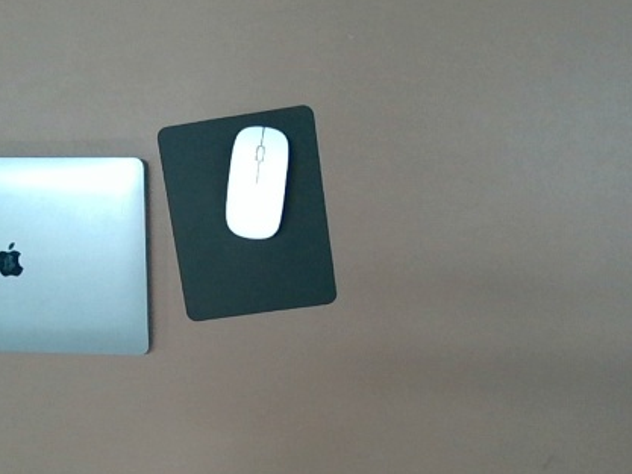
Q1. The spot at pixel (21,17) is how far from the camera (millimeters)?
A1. The spot at pixel (21,17) sits about 598 mm away.

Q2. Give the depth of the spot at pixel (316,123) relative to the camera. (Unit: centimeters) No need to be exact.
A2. It's about 62 cm away.

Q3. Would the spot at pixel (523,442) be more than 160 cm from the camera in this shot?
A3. no

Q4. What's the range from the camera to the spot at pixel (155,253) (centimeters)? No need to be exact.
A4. The depth is 62 cm.

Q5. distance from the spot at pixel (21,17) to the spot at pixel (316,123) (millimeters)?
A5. About 320 mm apart.

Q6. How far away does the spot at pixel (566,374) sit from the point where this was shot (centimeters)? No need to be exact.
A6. The spot at pixel (566,374) sits about 65 cm away.

